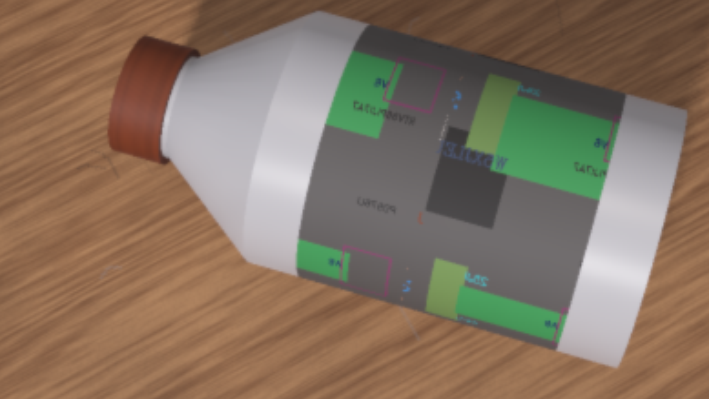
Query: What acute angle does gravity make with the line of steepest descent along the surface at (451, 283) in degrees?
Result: 28
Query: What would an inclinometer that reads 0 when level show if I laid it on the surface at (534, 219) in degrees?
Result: 23
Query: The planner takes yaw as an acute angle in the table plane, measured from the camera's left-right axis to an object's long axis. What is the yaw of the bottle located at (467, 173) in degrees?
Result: 17
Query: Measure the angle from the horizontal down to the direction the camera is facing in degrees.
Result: 72
